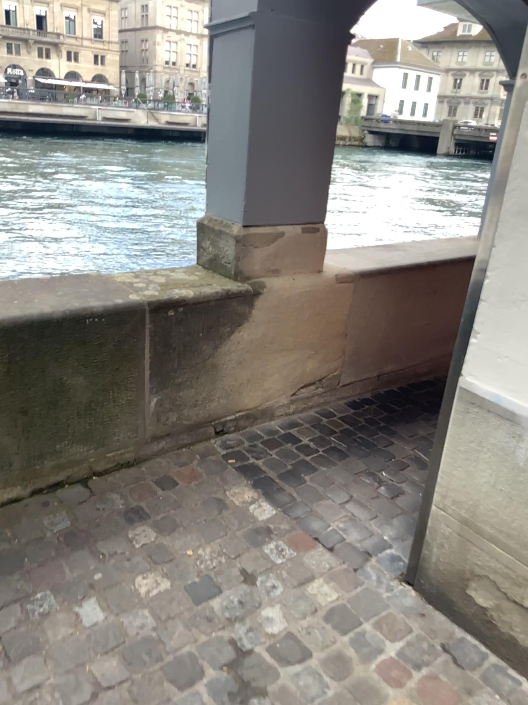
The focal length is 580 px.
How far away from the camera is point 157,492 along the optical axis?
215 cm

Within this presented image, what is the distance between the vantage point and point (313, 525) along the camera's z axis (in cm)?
204

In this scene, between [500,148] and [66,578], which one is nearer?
[500,148]

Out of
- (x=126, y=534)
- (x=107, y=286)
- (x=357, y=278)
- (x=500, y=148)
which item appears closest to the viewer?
(x=500, y=148)

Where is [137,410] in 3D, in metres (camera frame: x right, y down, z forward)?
(-0.49, 0.26, 2.28)

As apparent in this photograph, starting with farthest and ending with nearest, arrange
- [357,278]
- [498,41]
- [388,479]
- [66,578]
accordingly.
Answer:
1. [498,41]
2. [357,278]
3. [388,479]
4. [66,578]

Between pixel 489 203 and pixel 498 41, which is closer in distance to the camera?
pixel 489 203

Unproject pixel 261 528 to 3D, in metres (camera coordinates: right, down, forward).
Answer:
(-0.01, 0.64, 2.01)

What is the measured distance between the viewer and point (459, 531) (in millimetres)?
1638

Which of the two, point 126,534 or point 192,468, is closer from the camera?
point 126,534

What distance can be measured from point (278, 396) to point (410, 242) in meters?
1.30

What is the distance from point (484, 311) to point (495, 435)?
0.31 m

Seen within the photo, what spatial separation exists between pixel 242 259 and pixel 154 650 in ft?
4.85

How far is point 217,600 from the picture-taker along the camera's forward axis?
5.60 feet

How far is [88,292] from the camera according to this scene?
2.12 meters

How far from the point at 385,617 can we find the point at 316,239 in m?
1.58

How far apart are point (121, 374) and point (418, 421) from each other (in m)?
1.46

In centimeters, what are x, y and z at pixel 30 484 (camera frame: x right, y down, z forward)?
(-85, 51, 211)

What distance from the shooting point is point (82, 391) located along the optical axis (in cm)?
209

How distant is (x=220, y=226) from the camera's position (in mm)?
2443

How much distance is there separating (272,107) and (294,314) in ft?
2.84

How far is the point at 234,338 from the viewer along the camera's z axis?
2.45 metres

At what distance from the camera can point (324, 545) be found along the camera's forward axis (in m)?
1.95
